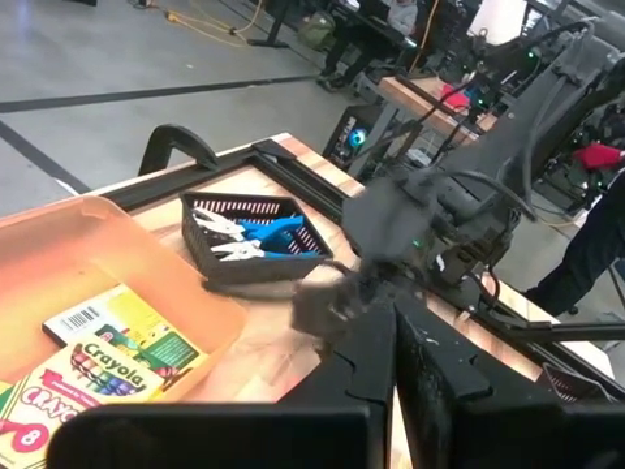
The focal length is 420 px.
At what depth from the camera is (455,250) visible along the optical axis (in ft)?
2.06

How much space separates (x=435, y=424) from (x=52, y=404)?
303 millimetres

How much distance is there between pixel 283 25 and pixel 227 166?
4.74 metres

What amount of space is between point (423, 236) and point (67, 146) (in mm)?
2142

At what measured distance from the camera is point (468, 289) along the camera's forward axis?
0.65m

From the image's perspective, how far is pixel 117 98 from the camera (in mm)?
2585

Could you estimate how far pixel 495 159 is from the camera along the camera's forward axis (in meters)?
0.39

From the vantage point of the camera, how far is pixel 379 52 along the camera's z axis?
4.11m

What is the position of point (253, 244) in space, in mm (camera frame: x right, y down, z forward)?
(-67, 12, 499)

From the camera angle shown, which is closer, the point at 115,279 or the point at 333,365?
the point at 333,365

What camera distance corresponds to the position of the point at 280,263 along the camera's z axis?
49.1 centimetres

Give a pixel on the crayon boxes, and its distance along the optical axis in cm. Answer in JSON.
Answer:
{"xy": [93, 358], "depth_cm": 32.8}

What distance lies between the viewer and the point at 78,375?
1.026ft

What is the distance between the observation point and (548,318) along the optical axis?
0.74m

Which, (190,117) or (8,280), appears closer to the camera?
(8,280)

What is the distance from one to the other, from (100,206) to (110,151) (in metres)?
1.95

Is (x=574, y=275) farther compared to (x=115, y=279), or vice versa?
(x=574, y=275)

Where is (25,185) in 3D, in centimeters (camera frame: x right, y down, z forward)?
(-110.9, -18.9, 175.7)
